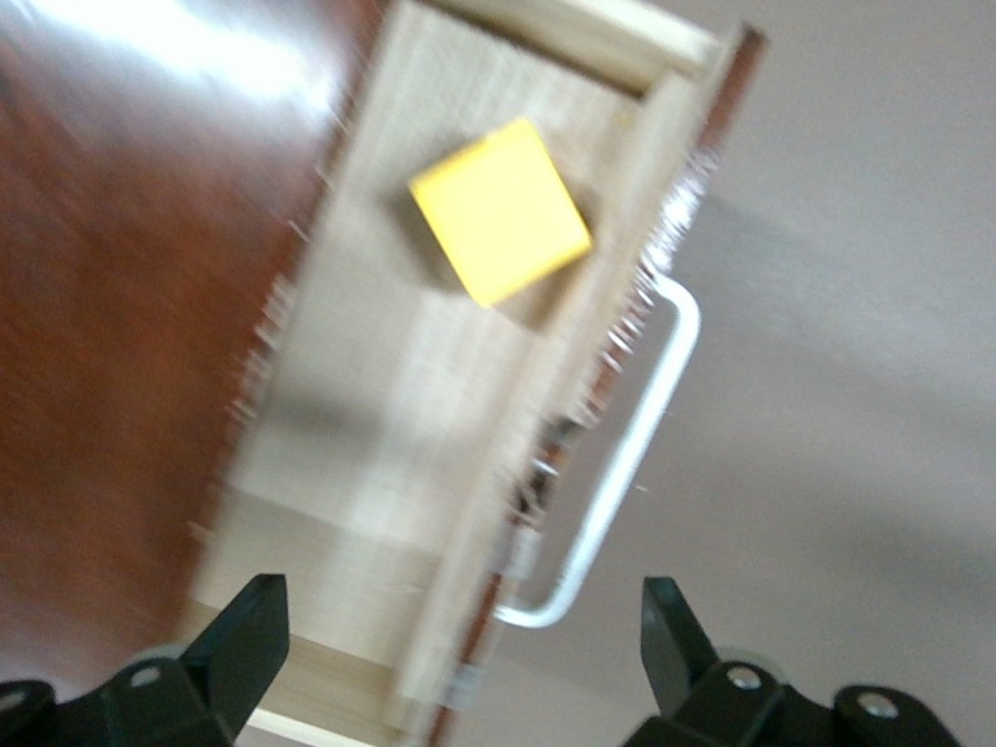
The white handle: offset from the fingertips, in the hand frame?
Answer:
Go 78 mm right, 39 mm up and 117 mm forward.
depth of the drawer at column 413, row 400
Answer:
It's roughly 290 mm from the lens.
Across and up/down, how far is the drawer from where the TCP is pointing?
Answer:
That's 33 mm left and 41 mm up.
